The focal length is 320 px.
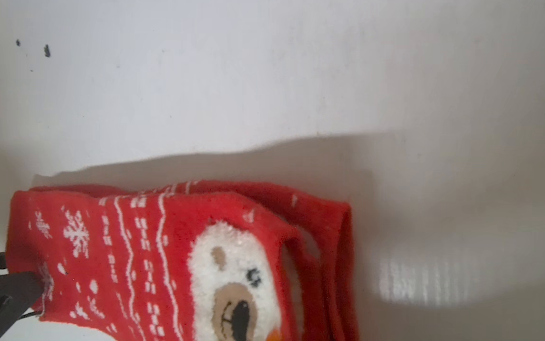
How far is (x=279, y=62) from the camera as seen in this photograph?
10.7 centimetres

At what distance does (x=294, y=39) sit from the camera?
0.339 ft

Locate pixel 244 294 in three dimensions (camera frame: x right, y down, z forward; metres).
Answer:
(-0.009, 0.040, 0.107)

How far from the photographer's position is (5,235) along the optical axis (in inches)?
10.10

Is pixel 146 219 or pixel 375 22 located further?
pixel 146 219

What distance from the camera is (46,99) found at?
19.2cm

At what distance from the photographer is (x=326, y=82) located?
3.89 inches

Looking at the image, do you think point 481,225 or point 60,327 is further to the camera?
point 60,327

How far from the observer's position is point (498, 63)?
0.242 feet

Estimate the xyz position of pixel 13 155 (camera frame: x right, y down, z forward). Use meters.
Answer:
(-0.165, -0.007, 0.226)

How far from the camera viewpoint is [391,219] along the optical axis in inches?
3.61

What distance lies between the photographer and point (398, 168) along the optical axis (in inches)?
3.51

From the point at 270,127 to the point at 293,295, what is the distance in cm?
5.2

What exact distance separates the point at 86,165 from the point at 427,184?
16.8 cm

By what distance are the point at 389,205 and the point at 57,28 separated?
177 mm

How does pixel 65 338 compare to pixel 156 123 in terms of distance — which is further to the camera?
pixel 65 338

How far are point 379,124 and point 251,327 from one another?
0.074 metres

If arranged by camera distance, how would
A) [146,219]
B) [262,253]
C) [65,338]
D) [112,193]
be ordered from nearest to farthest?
[262,253]
[146,219]
[112,193]
[65,338]

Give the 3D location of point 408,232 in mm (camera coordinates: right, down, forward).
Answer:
(40, 17, 89)

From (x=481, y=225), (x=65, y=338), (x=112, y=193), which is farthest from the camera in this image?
(x=65, y=338)

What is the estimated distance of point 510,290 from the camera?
7.5cm

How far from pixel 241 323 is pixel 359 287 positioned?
0.141 feet

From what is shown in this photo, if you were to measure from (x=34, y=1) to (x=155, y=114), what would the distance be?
10.1cm
